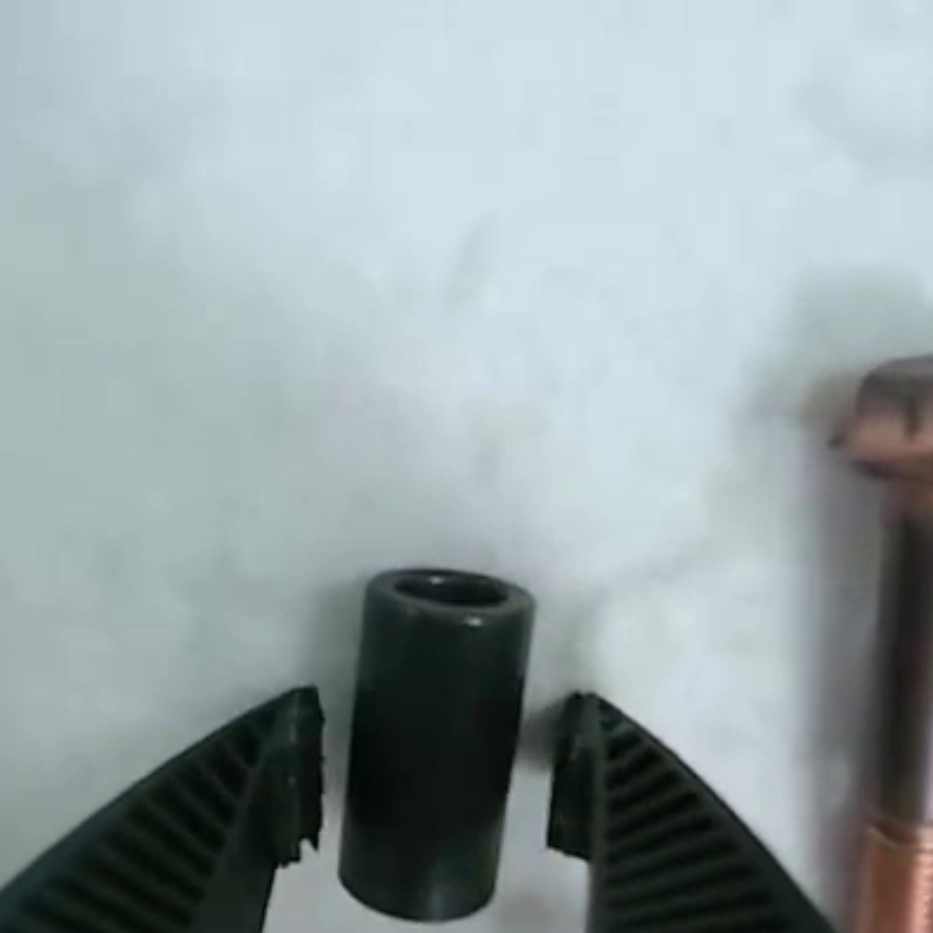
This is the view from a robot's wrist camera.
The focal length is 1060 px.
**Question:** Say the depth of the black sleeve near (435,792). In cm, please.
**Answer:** 12.4 centimetres

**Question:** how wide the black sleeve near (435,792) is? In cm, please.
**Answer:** 2.0 centimetres

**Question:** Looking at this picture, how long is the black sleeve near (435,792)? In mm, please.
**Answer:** 43 millimetres

